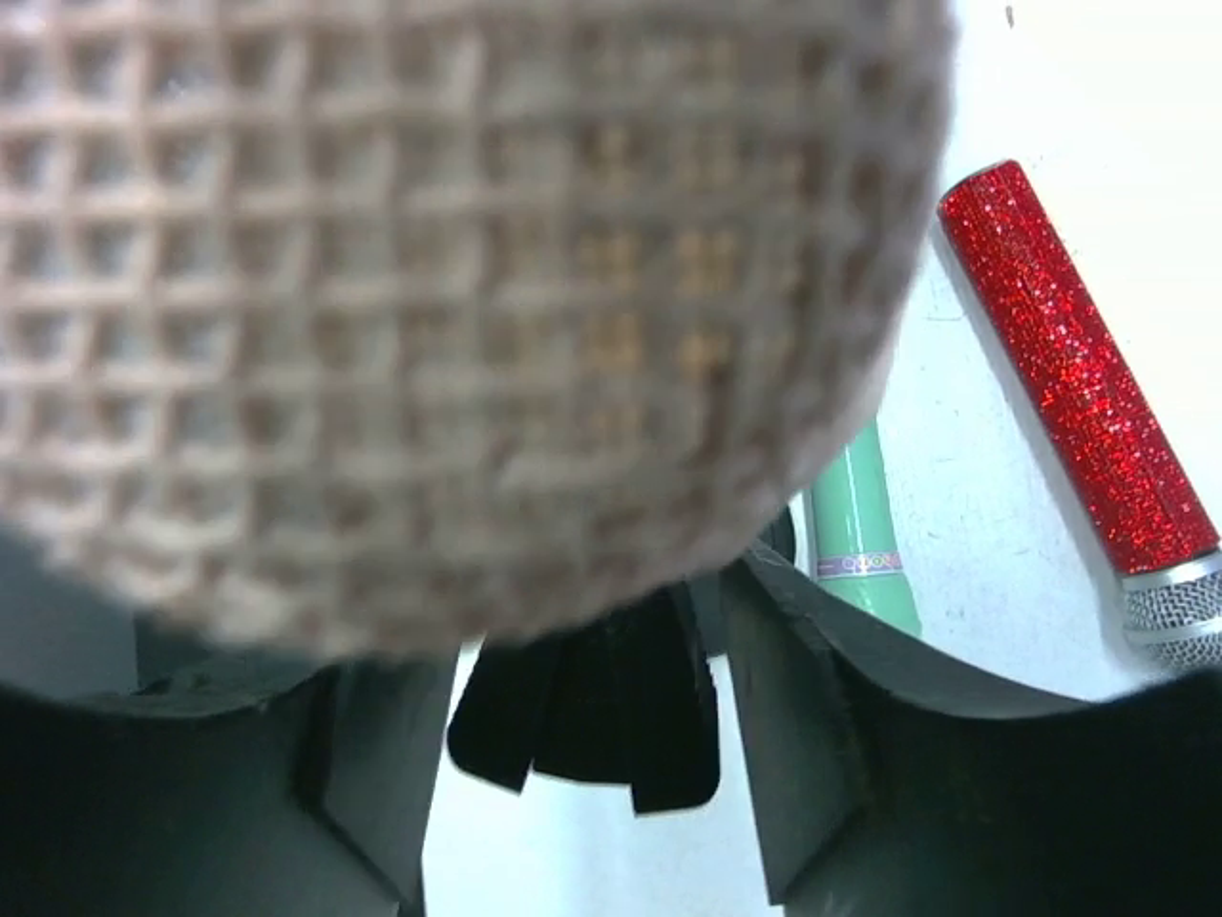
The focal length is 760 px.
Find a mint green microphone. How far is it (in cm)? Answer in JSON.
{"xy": [860, 568], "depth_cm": 32.2}
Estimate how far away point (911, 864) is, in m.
0.065
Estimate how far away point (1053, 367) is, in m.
0.320
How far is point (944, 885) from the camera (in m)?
0.061
